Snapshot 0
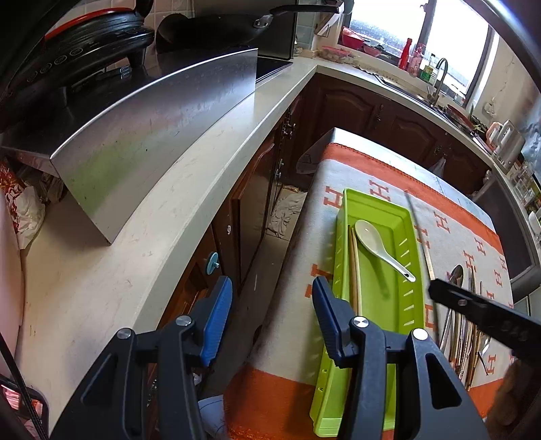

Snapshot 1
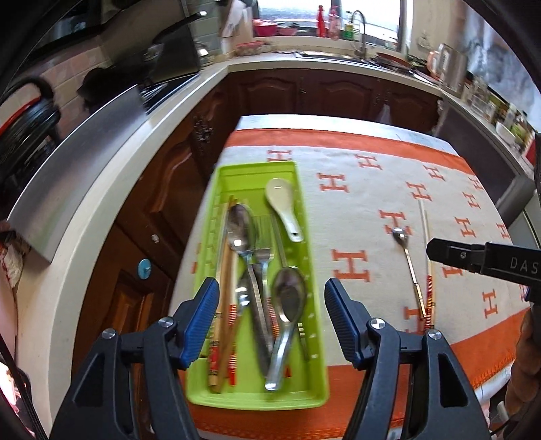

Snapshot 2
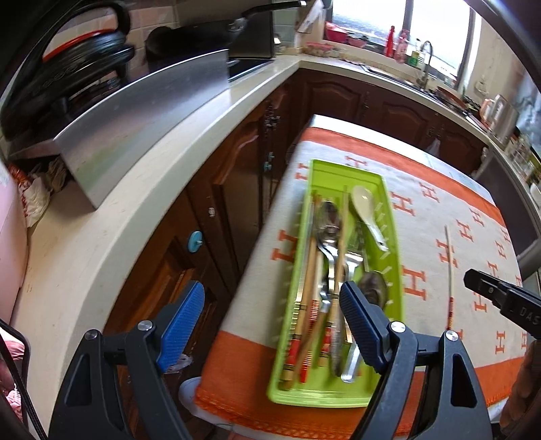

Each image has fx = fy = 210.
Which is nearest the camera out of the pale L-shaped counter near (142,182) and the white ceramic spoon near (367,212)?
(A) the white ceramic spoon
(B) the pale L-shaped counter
(B)

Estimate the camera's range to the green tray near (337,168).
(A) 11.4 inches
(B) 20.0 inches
(A)

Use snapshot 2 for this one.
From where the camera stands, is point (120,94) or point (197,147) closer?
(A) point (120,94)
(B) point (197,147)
(A)

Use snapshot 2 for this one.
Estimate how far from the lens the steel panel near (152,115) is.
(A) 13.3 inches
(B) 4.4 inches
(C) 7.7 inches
(C)

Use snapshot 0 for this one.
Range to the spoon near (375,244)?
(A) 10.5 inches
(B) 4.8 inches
(A)

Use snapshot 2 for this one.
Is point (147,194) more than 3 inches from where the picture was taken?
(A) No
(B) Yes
(B)

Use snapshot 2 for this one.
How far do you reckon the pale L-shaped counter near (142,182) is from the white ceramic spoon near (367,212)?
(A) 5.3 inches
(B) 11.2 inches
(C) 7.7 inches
(B)

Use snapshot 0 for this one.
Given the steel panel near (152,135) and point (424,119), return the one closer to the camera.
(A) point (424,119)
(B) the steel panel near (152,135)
(B)

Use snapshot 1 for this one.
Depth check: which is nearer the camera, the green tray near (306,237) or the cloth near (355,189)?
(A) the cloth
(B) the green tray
(B)

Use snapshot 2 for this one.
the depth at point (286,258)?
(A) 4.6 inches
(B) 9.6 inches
(B)

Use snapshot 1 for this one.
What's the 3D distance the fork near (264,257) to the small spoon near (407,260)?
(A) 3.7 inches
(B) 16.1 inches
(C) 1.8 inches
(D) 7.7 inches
(D)

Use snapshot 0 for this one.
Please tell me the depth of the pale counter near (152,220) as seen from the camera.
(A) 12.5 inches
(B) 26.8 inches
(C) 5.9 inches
(C)

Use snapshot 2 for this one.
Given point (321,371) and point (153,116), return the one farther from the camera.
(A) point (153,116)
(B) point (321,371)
(A)

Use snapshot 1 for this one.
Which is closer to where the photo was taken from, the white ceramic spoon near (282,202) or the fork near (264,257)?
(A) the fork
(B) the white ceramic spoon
(A)

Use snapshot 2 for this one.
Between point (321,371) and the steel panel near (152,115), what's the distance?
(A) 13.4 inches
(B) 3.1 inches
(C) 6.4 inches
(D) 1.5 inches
(A)

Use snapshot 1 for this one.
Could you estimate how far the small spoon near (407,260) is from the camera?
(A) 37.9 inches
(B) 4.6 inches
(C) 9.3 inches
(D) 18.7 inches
(C)

